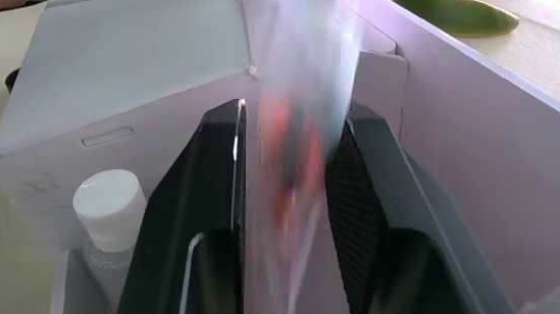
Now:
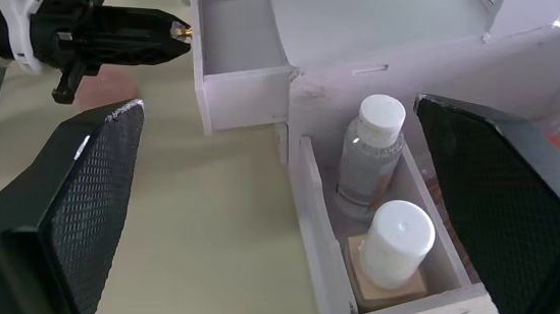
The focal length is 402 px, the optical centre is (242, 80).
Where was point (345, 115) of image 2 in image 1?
hidden
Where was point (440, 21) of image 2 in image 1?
[213, 65]
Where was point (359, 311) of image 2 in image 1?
out of view
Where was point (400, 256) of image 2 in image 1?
out of view
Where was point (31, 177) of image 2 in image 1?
on the gripper
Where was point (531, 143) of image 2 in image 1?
on the gripper
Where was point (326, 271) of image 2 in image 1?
out of view
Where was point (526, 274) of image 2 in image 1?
on the gripper
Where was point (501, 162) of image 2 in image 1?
on the gripper
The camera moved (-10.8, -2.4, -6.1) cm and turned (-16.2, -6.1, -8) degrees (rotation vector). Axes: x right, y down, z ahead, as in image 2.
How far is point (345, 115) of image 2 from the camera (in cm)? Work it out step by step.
Same point in image 1: hidden, so can't triangulate
Depth ≈ 24.9 cm
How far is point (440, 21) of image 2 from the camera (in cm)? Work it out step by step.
Same point in image 1: (213, 65)
Lens distortion: small
Corrected for the turn = (213, 65) rotated by (16.2, 6.1, 8) degrees = (266, -54)
Parallax in x = 266 - 440 = -174 px
Pixels from centre = 266 - 242 = 24 px
Depth = (focal length · move right - pixels from centre · move ahead) / parallax = (402 · (-10.8) - 24 · (-6.1)) / (-174) = (-4341.6 - (-146.4)) / (-174) = -4195.2 / (-174) = 24.1 cm
